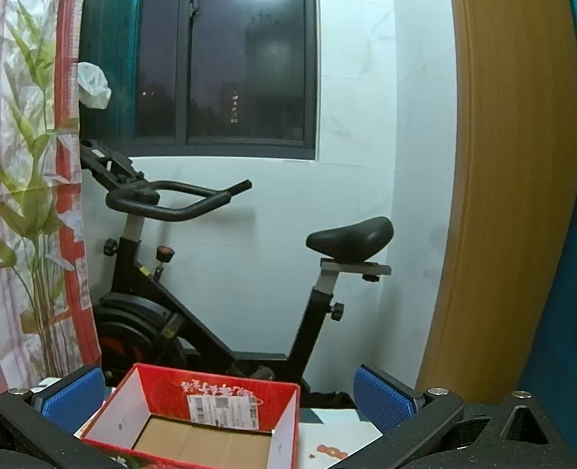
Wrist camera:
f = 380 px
> what is distance of the spot at pixel column 174, row 404 to the camera
2.2 feet
> What's the range from the camera to the spot at pixel column 344, row 117?
4.2 feet
> Which one is closer to the lens, the spot at pixel column 70, row 189 or the spot at pixel column 291, row 235, in this image?
The spot at pixel column 70, row 189
> How far is the spot at pixel column 255, row 269 away from the spot at pixel column 70, row 189?
2.4 feet
> Find the depth of the spot at pixel column 255, row 269.
4.5 feet
> I need to know: is the spot at pixel column 99, row 39 nearer the camera than the spot at pixel column 520, row 188 is?
No
